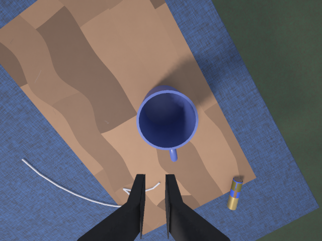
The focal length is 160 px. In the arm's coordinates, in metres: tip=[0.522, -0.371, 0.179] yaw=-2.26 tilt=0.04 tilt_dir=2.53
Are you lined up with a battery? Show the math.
Battery: at (234, 193)
Going straight down, the gripper lands at: (156, 120)
Offset right in the picture ≈ 0.156 m
Offset up in the picture ≈ -0.142 m
Picture right, in the arm's axes = (cos(yaw), sin(yaw)) = (cos(-2.26), sin(-2.26)) = (-0.636, -0.772)
Picture up, in the arm's axes = (-sin(yaw), cos(yaw)) = (0.772, -0.636)
Move = offset right · picture right + offset up · picture up = 0.156 · (-0.636, -0.772) + (-0.142) · (0.772, -0.636) = (-0.209, -0.030) m
New position = tip + move = (0.522, -0.371) + (-0.209, -0.030) = (0.313, -0.401) m
Length of the move = √((-0.209)² + (-0.030)²) = 0.211 m
Lined up (within 0.02 m)? 0.211 ≥ 0.02, so no
